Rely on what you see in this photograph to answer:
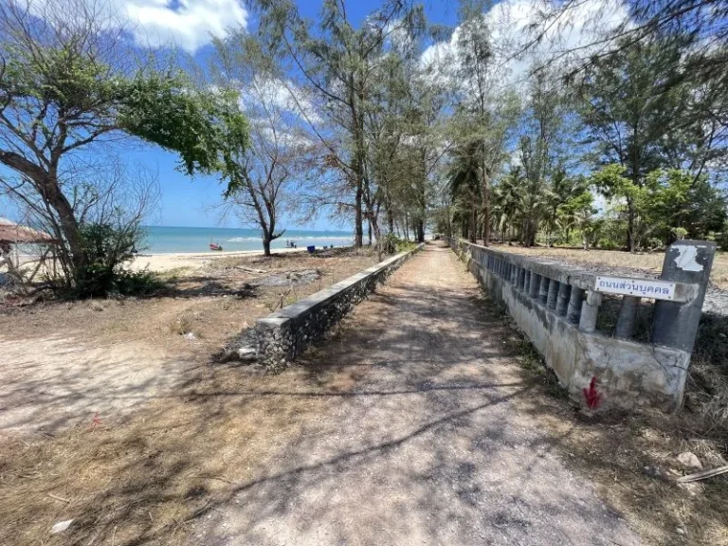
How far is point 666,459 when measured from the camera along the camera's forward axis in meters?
2.20

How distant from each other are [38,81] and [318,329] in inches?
262

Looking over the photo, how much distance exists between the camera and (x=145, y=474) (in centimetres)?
206

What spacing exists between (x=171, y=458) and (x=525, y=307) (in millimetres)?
4314

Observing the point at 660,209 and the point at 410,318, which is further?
the point at 660,209

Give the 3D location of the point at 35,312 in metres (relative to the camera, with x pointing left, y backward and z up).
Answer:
(5.73, -5.95, -0.69)

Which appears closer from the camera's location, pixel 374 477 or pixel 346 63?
pixel 374 477

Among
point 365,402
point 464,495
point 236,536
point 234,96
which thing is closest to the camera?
point 236,536

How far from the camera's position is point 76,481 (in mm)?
2008

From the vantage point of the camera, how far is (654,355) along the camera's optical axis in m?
2.53

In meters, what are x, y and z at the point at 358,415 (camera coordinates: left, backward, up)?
(0.04, -2.83, -1.18)

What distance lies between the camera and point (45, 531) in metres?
1.67

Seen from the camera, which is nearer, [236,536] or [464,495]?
[236,536]

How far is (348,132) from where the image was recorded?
1198 cm

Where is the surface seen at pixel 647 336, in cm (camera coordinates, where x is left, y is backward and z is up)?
(-226, -272, -51)

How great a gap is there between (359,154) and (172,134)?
5807 millimetres

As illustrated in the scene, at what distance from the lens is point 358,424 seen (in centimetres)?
270

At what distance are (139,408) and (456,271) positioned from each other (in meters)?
12.3

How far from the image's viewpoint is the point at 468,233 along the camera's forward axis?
148ft

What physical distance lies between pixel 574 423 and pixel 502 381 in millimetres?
864

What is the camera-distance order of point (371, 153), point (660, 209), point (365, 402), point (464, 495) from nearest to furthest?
point (464, 495) < point (365, 402) < point (371, 153) < point (660, 209)

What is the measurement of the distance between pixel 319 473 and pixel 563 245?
32.6m

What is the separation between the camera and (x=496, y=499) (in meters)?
1.94
